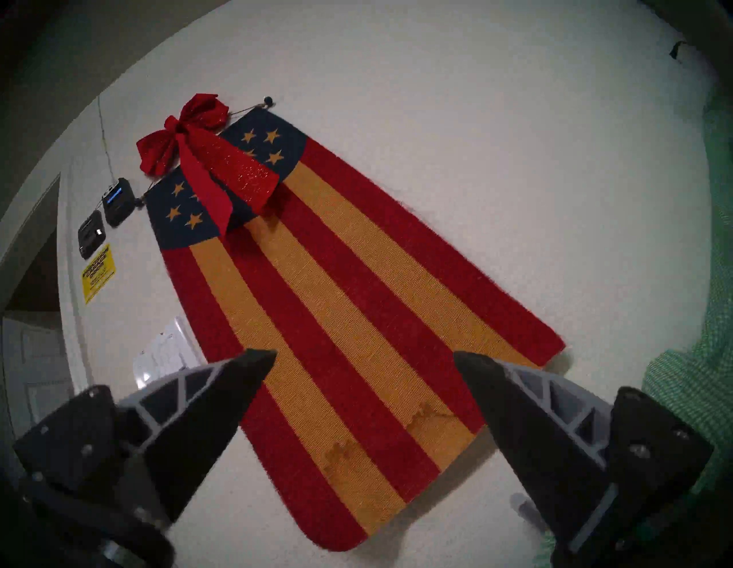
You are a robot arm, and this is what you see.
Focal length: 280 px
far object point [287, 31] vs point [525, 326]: point [287, 31]
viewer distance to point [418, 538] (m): 0.25
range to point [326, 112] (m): 0.54
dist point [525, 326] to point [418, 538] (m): 0.26
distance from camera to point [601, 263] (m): 0.32
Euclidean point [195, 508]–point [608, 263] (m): 0.62
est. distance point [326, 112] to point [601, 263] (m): 0.54
